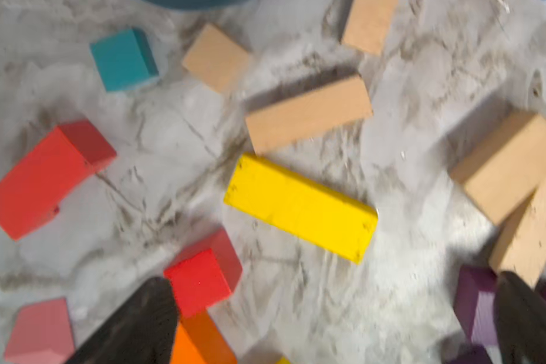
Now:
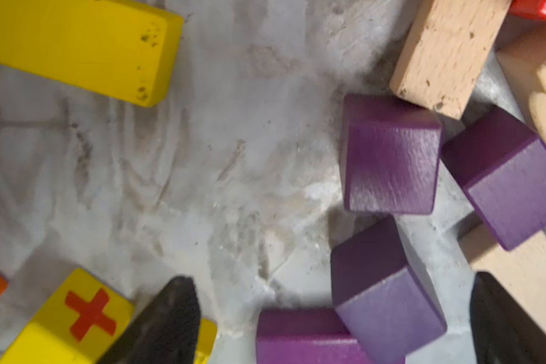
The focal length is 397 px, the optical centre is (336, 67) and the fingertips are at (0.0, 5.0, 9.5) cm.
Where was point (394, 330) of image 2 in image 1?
out of view
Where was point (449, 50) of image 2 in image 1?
[527, 251]
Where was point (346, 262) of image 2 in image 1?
out of view
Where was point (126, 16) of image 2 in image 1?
[357, 213]
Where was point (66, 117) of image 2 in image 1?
[298, 259]
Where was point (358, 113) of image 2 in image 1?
[476, 282]
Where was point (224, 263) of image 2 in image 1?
out of view
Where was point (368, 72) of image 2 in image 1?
[476, 253]
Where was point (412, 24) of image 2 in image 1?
[504, 229]
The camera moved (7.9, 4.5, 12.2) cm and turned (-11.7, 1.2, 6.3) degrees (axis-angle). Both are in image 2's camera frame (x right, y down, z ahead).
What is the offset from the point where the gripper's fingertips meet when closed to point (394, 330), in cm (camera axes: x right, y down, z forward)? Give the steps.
Match in image 1: out of view, so can't triangulate
Depth by eye ≈ 13.4 cm
Right of the camera ≈ 2.0 cm
Down from the camera ≈ 8.3 cm
Offset = (right, down, depth) - fingertips = (2.0, 8.3, 13.4) - (0.0, 5.0, 9.5) = (2.0, 3.3, 3.9) cm
If I closed now, would that point be between the fingertips? no
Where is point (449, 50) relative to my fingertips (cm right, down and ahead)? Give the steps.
Match in image 1: (527, 251)
Lens distortion: small, but non-square pixels can throw off triangulation
Depth by eye ≈ 13.2 cm
Right of the camera = (x - centre x) × depth / focal length = (449 - 336) × 13.2 / 397 = 3.8 cm
Down from the camera = (y - centre y) × depth / focal length = (50 - 67) × 13.2 / 397 = -0.6 cm
Offset = (right, down, depth) - fingertips = (3.8, -0.6, 13.2) - (0.0, 5.0, 9.5) = (3.8, -5.6, 3.7) cm
If I closed now, would that point be between the fingertips? no
